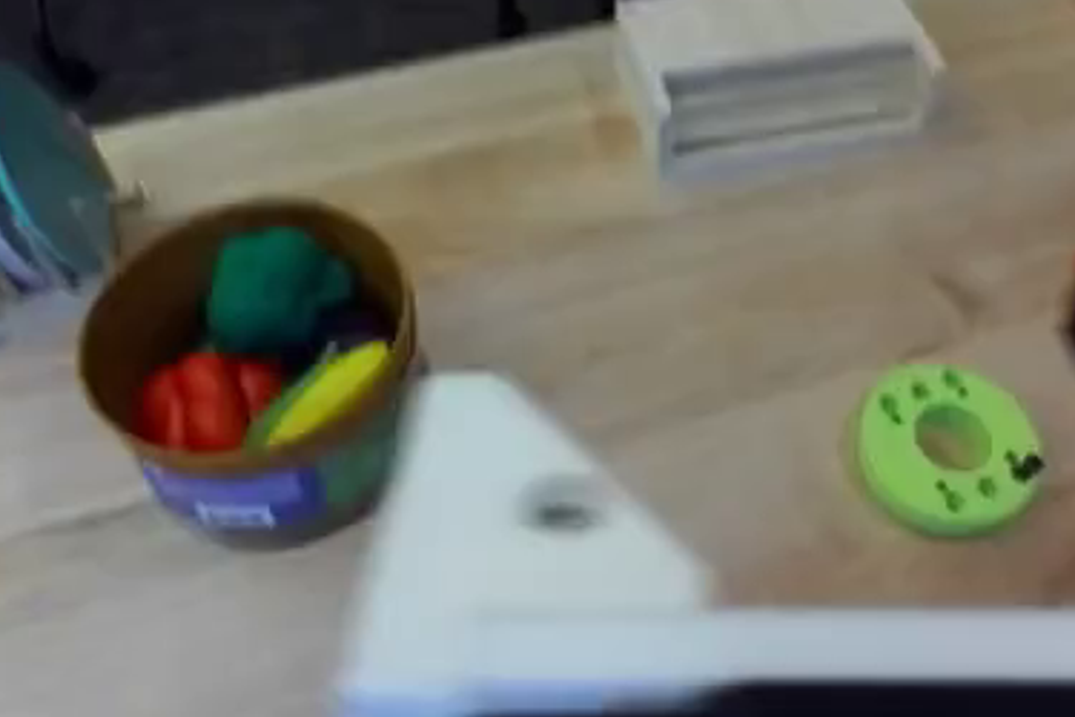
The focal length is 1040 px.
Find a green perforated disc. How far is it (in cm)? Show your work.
Position in the image: (944, 434)
Endpoints: (855, 450), (1042, 450)
Apparent size = 1042 - 855 = 187 px
Physical size ≈ 9.1 cm
Distance from the camera = focal length · physical size / apparent size = 1040 · 9.1 / 187 = 50.6 cm
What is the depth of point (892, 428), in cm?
51.6
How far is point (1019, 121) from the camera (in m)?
0.69
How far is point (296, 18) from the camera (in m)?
2.14
